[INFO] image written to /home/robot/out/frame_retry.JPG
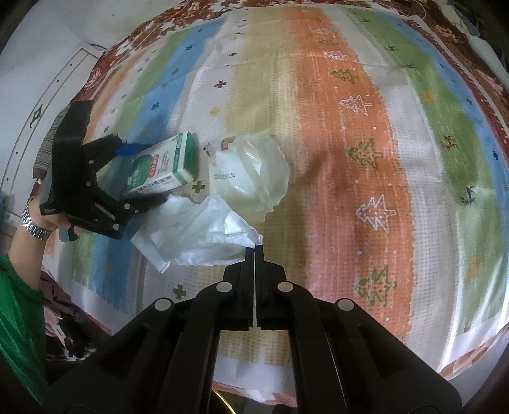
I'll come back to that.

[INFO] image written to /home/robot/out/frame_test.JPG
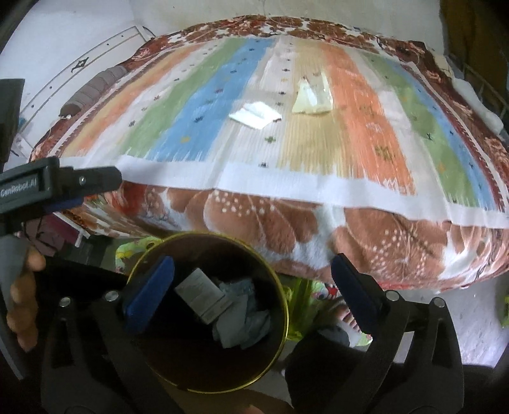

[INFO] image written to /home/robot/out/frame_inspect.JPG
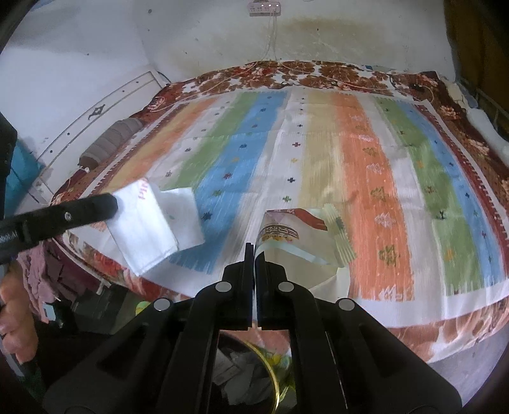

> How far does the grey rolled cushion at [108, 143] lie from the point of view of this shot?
I'd say 29.7 inches.
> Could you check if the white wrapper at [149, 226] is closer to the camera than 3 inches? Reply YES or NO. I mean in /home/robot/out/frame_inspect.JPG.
NO
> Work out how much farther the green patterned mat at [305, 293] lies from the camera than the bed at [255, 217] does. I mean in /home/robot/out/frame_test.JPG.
It's 8.9 inches deeper.
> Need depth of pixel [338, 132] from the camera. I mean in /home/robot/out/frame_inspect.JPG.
That's 19.0 inches.
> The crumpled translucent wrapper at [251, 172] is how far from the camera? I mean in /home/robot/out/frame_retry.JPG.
The camera is 5.7 inches from the crumpled translucent wrapper at [251, 172].
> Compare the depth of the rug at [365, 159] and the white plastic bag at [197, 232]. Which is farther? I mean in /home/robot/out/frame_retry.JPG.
The rug is the farther one.
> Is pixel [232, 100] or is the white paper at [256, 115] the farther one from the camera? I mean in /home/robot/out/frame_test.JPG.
Pixel [232, 100] is farther.
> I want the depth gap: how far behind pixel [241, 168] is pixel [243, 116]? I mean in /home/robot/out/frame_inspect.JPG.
Pixel [243, 116] is 7.8 inches farther back.
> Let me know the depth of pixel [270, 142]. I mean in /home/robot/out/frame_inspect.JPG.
19.8 inches.
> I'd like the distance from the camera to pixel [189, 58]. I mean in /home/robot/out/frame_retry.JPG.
Maybe 13.6 inches.
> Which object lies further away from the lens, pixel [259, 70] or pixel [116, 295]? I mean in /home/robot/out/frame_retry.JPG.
The more distant is pixel [259, 70].
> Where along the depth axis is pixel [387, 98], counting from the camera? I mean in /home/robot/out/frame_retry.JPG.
Roughly 7.5 inches.
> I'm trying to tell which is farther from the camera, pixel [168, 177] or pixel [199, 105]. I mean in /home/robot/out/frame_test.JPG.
That's pixel [199, 105].
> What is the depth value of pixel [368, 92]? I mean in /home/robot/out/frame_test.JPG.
Somewhere near 14.2 inches.
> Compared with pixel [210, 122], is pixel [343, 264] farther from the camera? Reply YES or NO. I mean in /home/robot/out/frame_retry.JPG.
NO
